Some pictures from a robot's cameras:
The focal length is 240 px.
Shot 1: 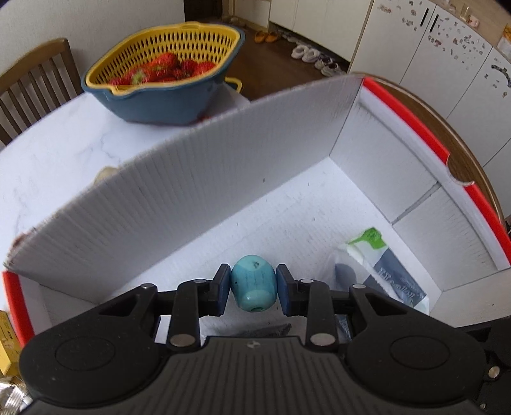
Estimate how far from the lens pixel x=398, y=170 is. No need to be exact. 179 millimeters
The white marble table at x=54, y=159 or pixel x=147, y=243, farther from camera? the white marble table at x=54, y=159
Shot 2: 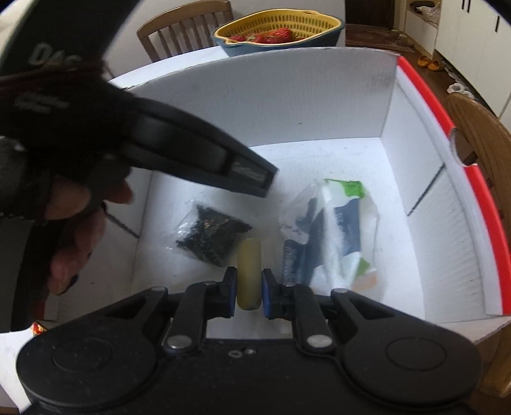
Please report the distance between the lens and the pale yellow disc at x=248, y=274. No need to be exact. 128 millimeters
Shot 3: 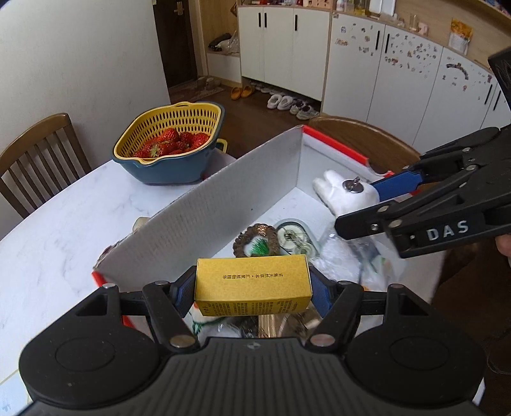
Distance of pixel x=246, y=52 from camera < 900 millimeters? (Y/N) N
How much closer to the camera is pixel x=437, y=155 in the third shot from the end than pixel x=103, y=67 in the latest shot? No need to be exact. 626 millimeters
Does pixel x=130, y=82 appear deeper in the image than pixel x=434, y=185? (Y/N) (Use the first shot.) Y
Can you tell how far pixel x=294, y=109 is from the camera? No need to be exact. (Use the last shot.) 1950 millimeters
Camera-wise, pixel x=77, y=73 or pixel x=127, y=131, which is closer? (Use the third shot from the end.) pixel x=127, y=131
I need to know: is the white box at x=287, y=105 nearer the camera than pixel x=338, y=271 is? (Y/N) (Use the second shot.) N
